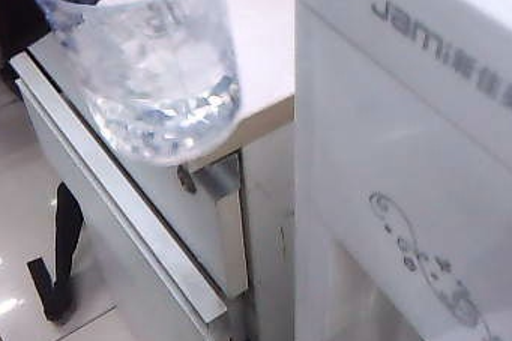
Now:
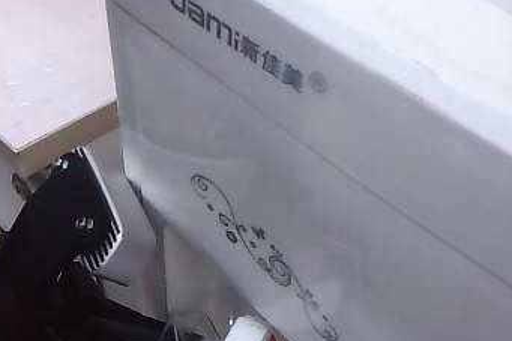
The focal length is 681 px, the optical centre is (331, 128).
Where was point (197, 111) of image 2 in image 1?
[387, 126]
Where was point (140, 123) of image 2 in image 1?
[318, 134]
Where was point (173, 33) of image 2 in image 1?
[370, 41]
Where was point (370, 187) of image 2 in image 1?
out of view
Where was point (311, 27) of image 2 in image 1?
out of view
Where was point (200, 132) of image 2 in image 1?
[387, 149]
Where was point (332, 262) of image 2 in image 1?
out of view
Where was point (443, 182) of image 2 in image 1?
out of view
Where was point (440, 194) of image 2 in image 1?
out of view
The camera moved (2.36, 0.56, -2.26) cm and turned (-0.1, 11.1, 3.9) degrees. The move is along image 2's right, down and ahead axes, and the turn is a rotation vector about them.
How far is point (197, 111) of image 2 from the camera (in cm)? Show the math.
Match in image 1: (387, 126)
Lens distortion: small
Without the rotation = (387, 126) rotated by (0.1, -11.1, -3.9) degrees = (254, 125)
Shift in x = 254 - 197 = 57 px
Pixels from centre = 254 - 331 = -77 px
Depth = (focal length * move right - pixels from centre * move ahead) / shift = (681 * 2.36 - (-77) * (-2.26)) / 57 = (1607.16 - 174.02) / 57 = 1433.14 / 57 = 25.1 cm
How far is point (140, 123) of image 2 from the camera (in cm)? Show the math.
Match in image 1: (318, 134)
Lens distortion: small
Without the rotation = (318, 134) rotated by (0.1, -11.1, -3.9) degrees = (184, 138)
Shift in x = 184 - 140 = 44 px
Pixels from centre = 184 - 331 = -147 px
Depth = (focal length * move right - pixels from centre * move ahead) / shift = (681 * 2.36 - (-147) * (-2.26)) / 44 = (1607.16 - 332.22) / 44 = 1274.94 / 44 = 29.0 cm
